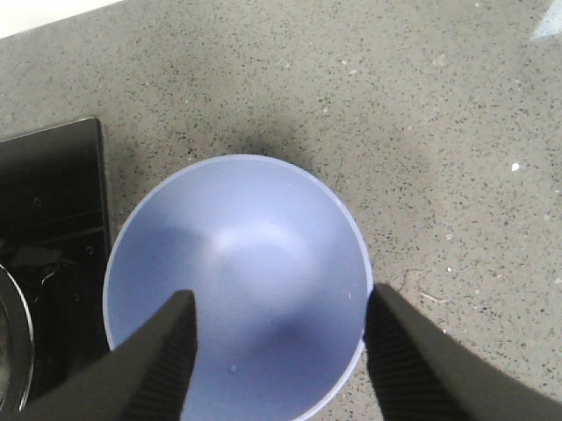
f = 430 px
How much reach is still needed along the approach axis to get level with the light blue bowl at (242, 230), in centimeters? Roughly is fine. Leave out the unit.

18

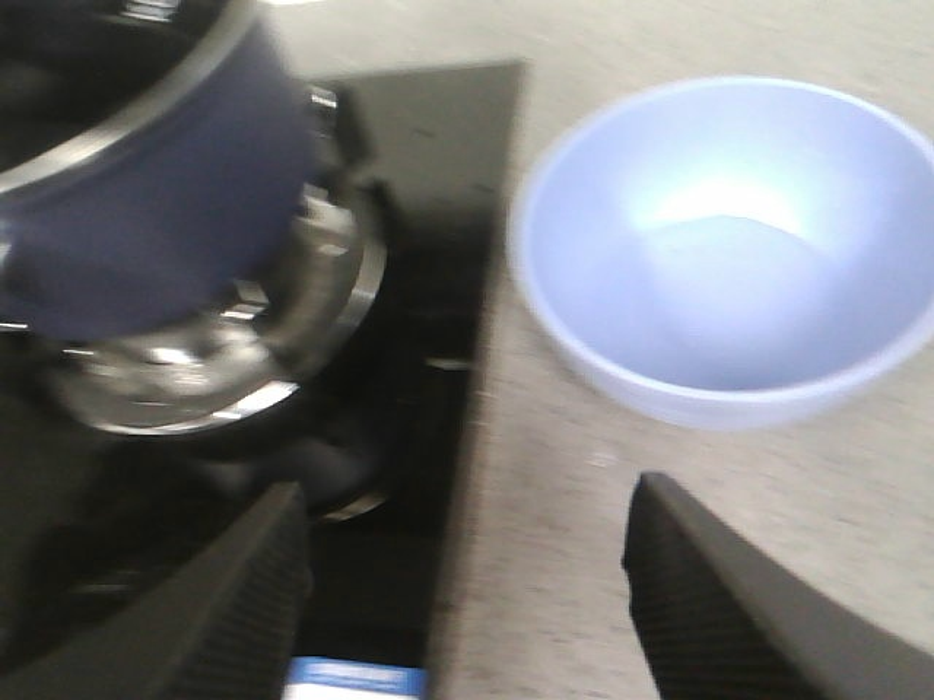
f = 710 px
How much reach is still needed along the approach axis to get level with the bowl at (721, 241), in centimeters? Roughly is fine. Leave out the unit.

22

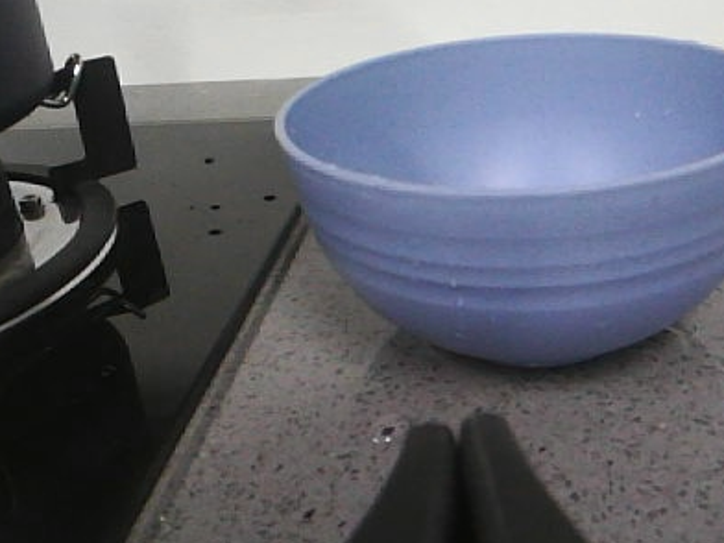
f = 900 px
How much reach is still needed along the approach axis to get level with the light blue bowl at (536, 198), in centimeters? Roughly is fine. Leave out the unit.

9

